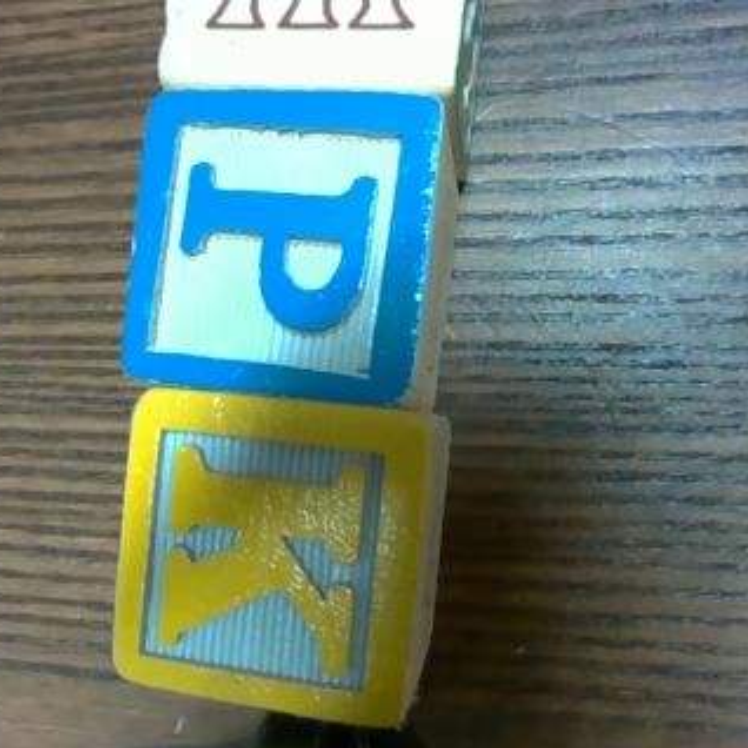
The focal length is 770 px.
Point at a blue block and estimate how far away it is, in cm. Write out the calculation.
Pixel: (297, 191)
Edges: (279, 394), (308, 92)
Apparent size = sqrt((308 - 279)^2 + (394 - 92)^2) = 303 px
Real size ≈ 2.9 cm
Distance = focal length * real size / apparent size = 770 * 2.9 / 303 = 7.4 cm
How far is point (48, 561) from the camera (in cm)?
11.1
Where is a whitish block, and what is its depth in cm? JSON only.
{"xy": [332, 45], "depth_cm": 7.2}
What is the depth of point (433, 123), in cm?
7.0
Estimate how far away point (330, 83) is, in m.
0.07
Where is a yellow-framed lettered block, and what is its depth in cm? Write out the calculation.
Pixel: (285, 490)
Edges: (263, 707), (294, 401)
Apparent size = sqrt((294 - 263)^2 + (707 - 401)^2) = 308 px
Real size ≈ 3.0 cm
Distance = focal length * real size / apparent size = 770 * 3.0 / 308 = 7.5 cm
